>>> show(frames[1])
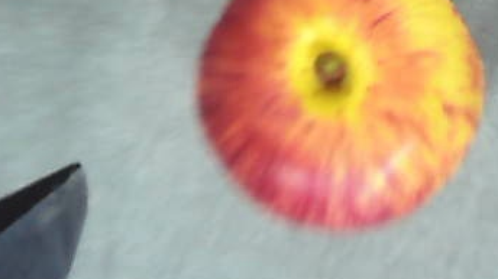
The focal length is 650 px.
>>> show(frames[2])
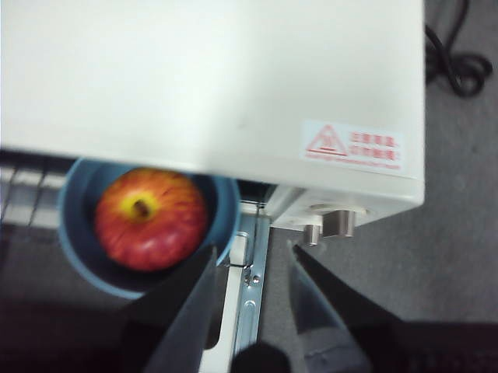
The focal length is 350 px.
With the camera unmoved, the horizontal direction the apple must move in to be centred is right.
